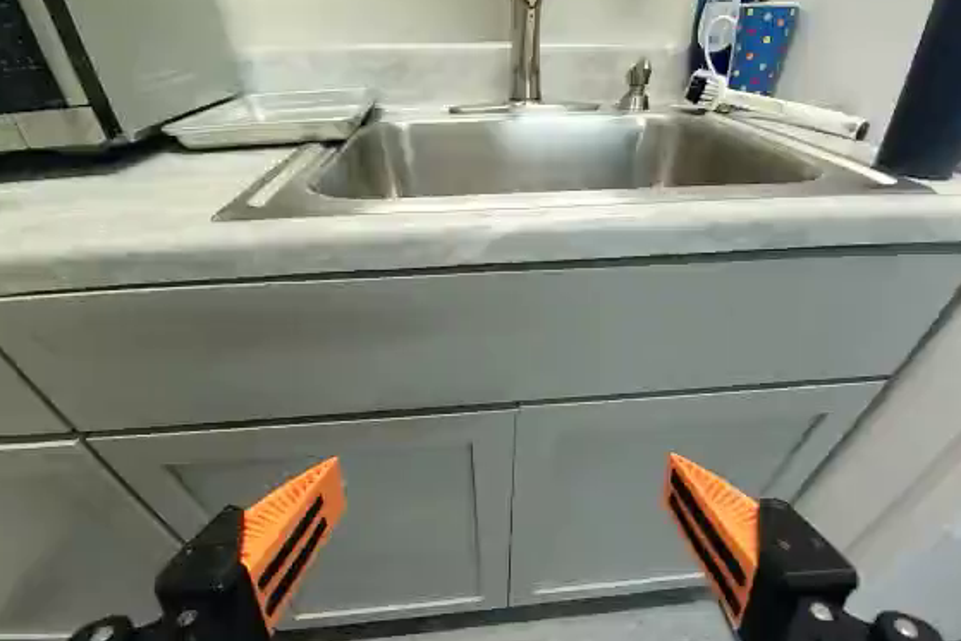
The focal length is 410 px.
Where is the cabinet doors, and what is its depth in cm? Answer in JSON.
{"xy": [399, 523], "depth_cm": 58.5}
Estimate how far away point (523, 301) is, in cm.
36.1
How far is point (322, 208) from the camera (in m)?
0.337
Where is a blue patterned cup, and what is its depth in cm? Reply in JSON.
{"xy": [764, 47], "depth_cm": 61.8}
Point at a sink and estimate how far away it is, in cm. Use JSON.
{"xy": [554, 155], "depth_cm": 70.8}
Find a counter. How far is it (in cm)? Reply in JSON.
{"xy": [107, 236], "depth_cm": 30.9}
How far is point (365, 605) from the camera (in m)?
0.769
